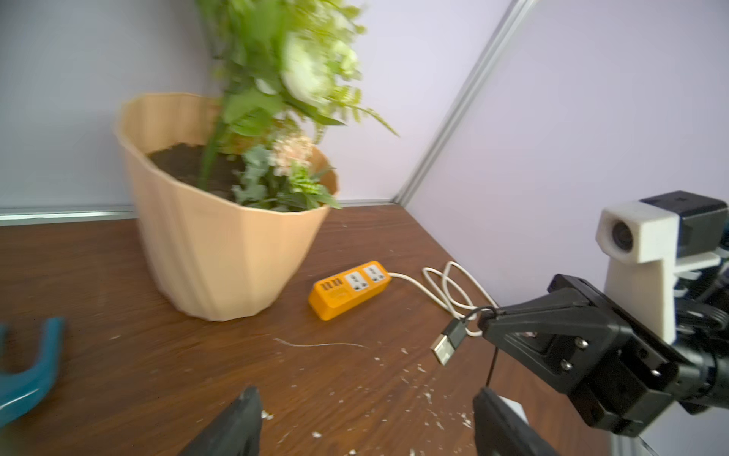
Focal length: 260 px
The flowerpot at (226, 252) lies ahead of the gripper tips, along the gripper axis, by 13.4 cm.
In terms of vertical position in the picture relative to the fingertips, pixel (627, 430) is further down.
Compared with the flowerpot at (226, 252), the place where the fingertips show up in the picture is lower.
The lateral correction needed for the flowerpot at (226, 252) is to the left.
